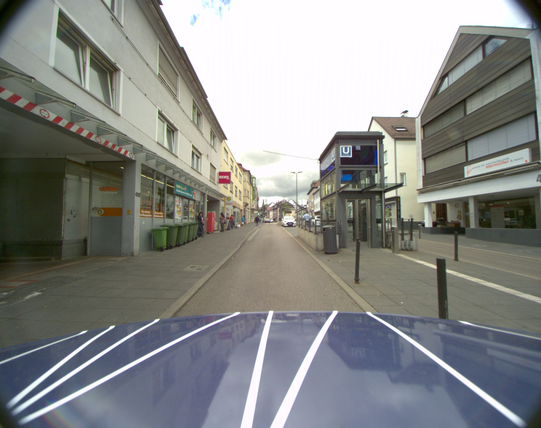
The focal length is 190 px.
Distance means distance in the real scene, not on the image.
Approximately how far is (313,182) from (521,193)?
174 ft

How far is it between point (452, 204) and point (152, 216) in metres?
21.6

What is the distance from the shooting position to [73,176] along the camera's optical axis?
647 cm

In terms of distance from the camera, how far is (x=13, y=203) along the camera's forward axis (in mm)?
5961

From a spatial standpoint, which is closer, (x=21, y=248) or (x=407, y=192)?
(x=21, y=248)

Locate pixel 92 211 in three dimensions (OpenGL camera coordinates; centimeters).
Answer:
(-625, 15, -665)

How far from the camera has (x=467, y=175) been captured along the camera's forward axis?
12.0 meters

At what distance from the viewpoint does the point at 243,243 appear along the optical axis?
10.7 metres

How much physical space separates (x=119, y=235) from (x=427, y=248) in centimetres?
1350

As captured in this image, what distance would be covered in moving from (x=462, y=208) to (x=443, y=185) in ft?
11.6

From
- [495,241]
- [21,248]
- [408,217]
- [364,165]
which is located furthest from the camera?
[408,217]

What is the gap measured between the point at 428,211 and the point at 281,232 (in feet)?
40.0

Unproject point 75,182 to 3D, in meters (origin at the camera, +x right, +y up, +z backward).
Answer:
(-6.62, 1.12, -6.42)

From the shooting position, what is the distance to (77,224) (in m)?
6.51

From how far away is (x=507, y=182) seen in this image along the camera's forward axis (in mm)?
10019

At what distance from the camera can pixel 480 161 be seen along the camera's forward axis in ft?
37.7

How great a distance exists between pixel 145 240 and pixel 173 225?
2.13 meters

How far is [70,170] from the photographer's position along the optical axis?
6357 mm

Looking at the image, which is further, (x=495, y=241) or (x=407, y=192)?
(x=407, y=192)

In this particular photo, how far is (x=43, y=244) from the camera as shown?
5954 mm

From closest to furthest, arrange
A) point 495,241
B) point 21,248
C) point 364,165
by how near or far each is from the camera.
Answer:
point 21,248, point 364,165, point 495,241

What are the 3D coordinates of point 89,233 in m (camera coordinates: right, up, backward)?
(-6.40, -0.61, -6.68)
